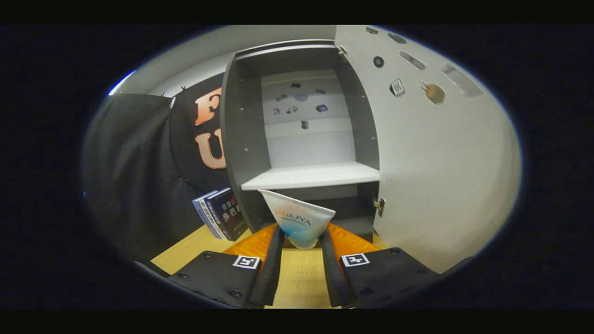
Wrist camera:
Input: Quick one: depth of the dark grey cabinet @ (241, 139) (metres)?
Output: 0.417 m
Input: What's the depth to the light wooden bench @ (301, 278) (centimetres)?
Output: 34.2 cm
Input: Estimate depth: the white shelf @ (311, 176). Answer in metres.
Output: 0.433 m
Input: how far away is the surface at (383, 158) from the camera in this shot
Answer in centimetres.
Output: 34.2 cm
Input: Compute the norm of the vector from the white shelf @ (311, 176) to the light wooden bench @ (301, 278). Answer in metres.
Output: 0.357 m
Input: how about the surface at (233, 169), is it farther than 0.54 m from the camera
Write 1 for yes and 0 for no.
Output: 0
